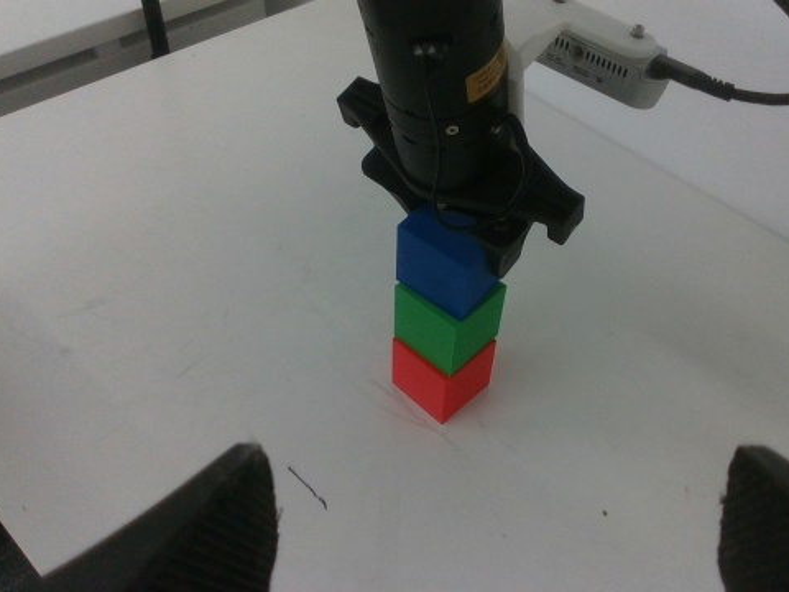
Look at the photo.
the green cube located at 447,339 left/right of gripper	left
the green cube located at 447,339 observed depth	0.451 m
